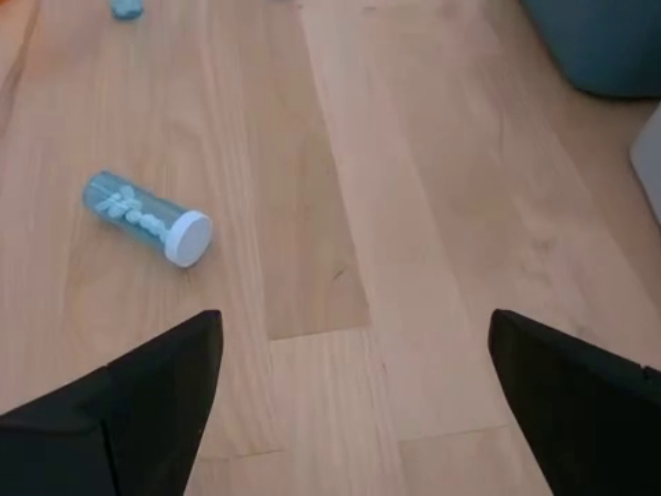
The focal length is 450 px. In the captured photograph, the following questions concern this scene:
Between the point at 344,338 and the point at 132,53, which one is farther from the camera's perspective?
the point at 132,53

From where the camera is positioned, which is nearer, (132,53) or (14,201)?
(14,201)

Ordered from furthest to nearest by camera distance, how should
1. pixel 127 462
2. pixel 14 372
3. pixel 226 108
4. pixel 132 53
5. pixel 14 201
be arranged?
pixel 132 53, pixel 226 108, pixel 14 201, pixel 14 372, pixel 127 462

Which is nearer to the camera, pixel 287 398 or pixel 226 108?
pixel 287 398

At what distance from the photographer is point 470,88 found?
29.8 centimetres

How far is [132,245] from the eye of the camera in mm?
219

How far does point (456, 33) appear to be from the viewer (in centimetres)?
32.9

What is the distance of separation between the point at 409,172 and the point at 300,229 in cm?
7.3

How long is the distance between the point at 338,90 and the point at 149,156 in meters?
0.125

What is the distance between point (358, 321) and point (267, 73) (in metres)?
0.179

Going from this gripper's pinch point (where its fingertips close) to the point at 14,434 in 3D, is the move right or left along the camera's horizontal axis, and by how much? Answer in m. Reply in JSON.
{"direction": "left", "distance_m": 0.037}

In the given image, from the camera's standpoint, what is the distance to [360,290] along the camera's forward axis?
216mm

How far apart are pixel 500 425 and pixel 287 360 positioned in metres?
0.093

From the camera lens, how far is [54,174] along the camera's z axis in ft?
0.779

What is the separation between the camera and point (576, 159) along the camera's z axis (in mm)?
271

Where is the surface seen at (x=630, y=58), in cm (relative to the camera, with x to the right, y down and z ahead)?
(17.5, -11.1, 26.7)

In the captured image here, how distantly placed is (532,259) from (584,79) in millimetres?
140

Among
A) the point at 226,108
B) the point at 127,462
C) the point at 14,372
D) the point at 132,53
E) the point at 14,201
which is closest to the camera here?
the point at 127,462

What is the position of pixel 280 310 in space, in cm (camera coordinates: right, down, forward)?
(-2.4, 2.9, 20.7)

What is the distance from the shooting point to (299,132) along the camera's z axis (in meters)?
0.267

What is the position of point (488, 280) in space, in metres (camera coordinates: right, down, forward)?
(0.078, 0.016, 0.224)

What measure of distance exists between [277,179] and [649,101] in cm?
25.4

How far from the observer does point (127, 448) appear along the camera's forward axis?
0.062m

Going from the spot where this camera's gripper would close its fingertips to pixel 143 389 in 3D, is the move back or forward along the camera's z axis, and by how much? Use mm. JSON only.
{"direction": "back", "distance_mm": 42}

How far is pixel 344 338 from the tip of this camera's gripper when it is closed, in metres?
0.096

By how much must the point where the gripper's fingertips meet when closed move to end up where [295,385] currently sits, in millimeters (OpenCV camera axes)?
(-21, 39, 80)

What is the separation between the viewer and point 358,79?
0.295 metres
